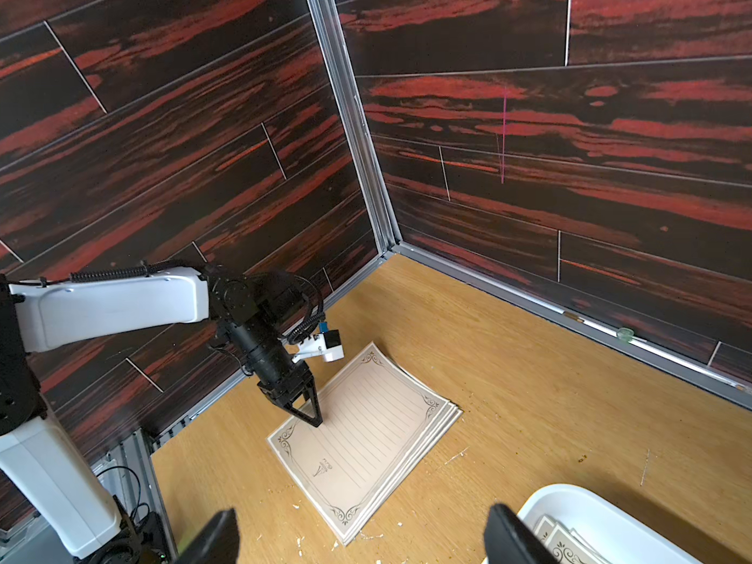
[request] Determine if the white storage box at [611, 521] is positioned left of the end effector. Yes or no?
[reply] No.
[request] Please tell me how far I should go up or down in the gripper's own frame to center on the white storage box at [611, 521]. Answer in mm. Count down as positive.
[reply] 265
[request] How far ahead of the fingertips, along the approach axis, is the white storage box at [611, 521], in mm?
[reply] 197
